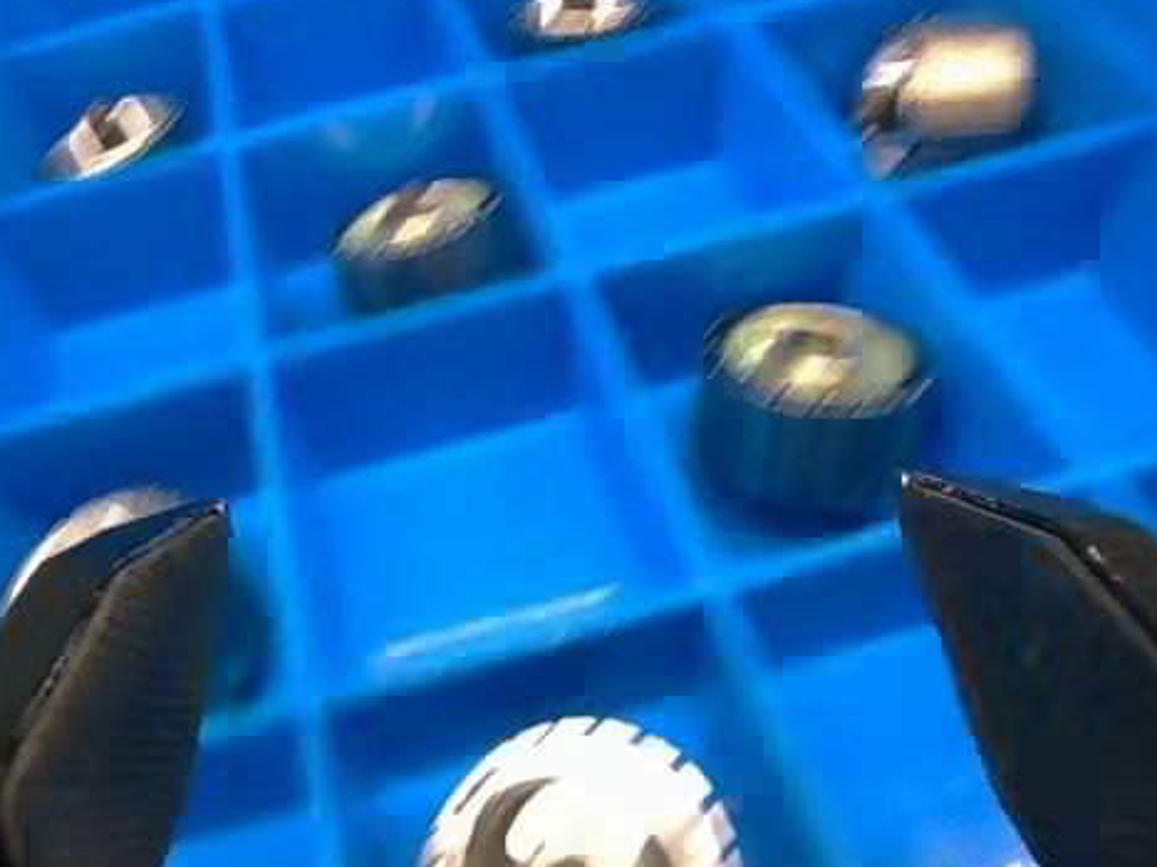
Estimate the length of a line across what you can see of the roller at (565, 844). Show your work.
Physical size ~ 3.7 cm
Edges: (424, 844), (737, 844)
Size in the image = 737 - 424 = 313 px
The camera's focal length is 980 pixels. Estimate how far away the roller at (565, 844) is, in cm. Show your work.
Depth = focal length * physical size / size in the image = 980 * 3.7 / 313 = 11.6 cm
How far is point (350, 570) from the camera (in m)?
0.166
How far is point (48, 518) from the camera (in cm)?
15.7
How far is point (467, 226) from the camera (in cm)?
18.0
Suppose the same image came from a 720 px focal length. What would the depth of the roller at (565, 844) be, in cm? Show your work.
Depth = focal length * physical size / size in the image = 720 * 3.7 / 313 = 8.5 cm
